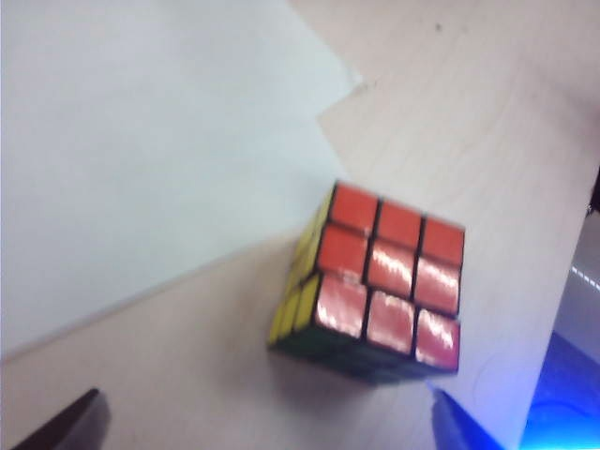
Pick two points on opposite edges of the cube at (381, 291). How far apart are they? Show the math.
Real size ≈ 7.7 cm
Opposite edges: (352, 376), (411, 208)
Size in the image = √((411 - 352)² + (376 - 208)²) = 178 px
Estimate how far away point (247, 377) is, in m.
0.18
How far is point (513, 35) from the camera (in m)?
0.33
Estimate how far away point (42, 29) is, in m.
0.21
